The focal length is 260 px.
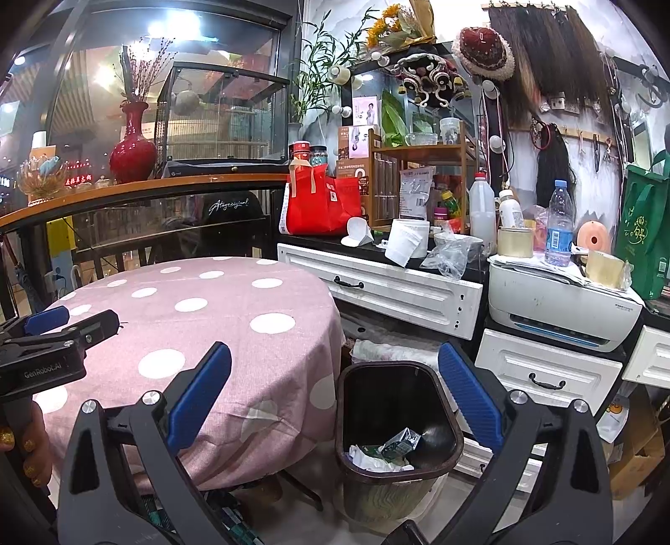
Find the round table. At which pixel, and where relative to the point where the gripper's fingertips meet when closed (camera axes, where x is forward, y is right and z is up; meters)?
(201, 318), offset (0.268, -0.234, -0.044)

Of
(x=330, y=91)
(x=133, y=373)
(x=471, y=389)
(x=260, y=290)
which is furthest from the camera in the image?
(x=330, y=91)

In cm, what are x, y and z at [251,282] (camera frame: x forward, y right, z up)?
(58.0, -19.7, -2.5)

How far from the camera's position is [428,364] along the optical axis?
0.633m

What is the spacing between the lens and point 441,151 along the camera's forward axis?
715mm

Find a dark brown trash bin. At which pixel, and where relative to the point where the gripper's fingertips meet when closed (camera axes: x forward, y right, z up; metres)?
(398, 419), offset (0.449, 0.159, -0.346)

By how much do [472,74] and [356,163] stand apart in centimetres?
61.6

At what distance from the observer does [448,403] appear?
1.336 feet

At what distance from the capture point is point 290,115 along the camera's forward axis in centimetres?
115.8

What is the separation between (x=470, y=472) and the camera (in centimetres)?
56.6

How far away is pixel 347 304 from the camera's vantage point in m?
1.065

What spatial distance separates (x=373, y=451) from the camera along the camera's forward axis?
0.505 metres

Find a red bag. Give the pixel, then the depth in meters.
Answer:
(322,204), 0.879 meters

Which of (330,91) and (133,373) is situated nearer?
(133,373)

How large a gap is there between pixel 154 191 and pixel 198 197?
83.3cm

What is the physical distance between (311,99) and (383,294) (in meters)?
1.149

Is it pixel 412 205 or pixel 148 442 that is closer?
pixel 148 442

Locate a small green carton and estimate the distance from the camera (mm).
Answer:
(399, 444), 478 mm

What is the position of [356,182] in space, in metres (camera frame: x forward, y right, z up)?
(0.961, 0.078, 0.346)

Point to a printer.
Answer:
(561,309)

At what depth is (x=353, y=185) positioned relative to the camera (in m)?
0.956

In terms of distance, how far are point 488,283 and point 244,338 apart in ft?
1.752
